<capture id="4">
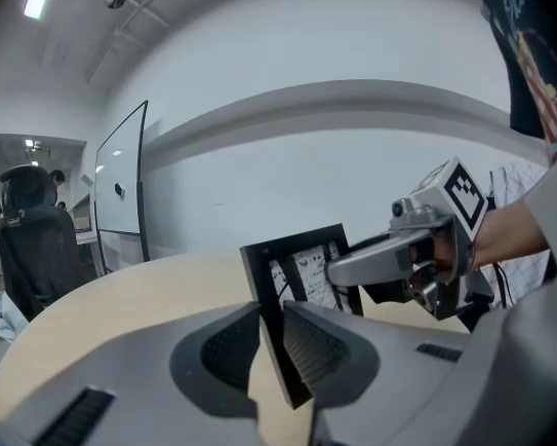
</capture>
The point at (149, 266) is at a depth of 49.3 centimetres.
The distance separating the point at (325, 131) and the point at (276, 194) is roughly 39.5 centimetres.
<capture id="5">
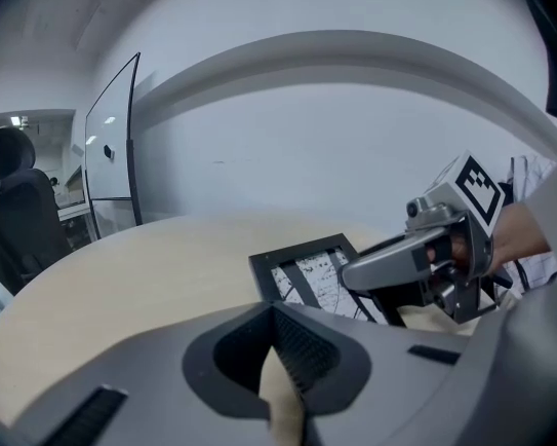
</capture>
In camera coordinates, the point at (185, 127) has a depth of 75.0 centimetres.
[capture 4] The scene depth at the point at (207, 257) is 64.0 centimetres.
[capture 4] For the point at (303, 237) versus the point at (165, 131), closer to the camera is the point at (303, 237).
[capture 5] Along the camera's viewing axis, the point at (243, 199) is 77.4 centimetres out.
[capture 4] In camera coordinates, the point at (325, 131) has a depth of 67.1 centimetres.
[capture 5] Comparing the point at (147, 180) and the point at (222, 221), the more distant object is the point at (147, 180).
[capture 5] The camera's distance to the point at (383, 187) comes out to 57.4 centimetres.
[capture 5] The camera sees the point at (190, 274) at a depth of 24.0 centimetres.
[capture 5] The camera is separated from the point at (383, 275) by 10.8 centimetres.
